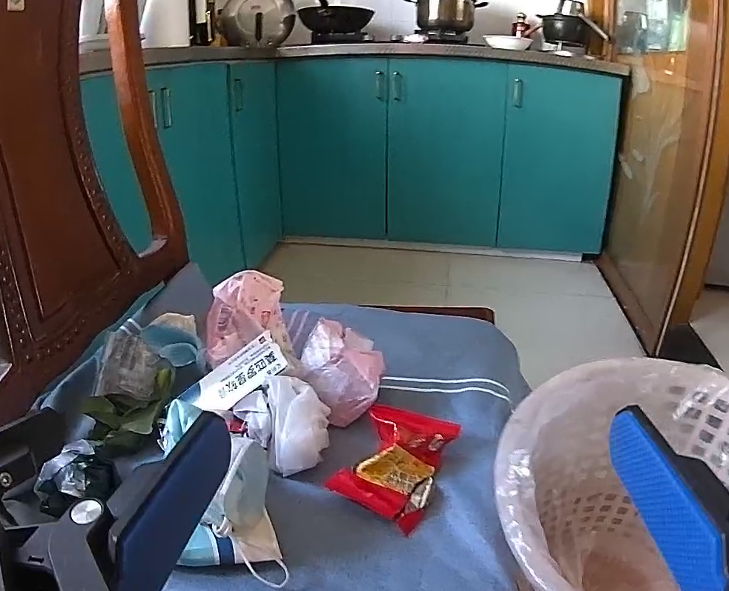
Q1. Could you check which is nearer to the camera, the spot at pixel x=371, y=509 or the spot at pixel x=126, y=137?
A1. the spot at pixel x=371, y=509

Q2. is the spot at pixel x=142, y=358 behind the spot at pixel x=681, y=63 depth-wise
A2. nope

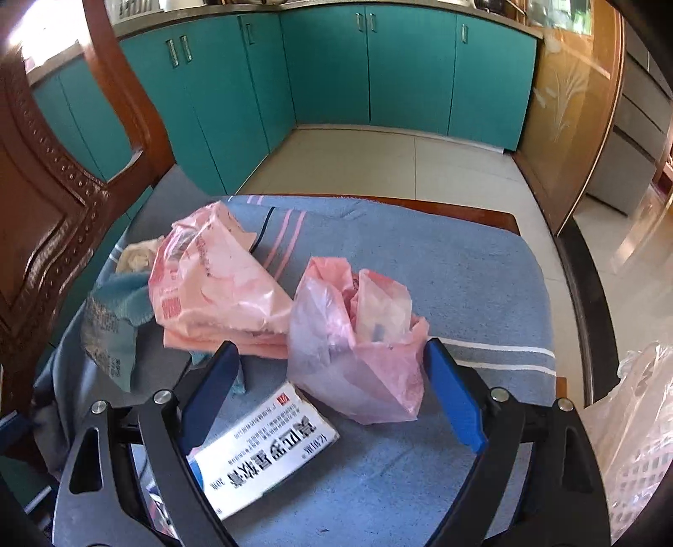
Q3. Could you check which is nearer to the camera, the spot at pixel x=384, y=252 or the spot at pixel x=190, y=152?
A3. the spot at pixel x=384, y=252

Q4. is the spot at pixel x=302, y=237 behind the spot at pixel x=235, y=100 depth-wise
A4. nope

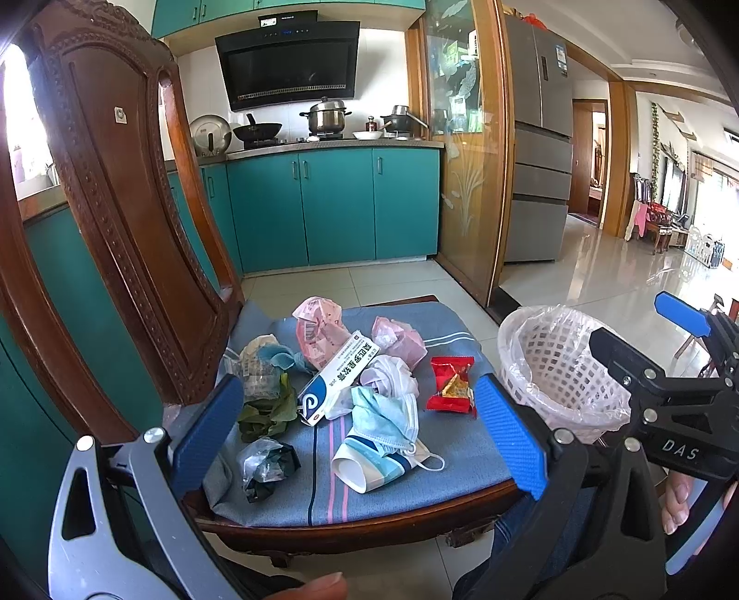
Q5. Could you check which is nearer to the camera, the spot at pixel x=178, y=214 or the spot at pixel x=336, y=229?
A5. the spot at pixel x=178, y=214

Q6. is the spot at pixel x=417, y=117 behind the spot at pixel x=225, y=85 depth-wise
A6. yep

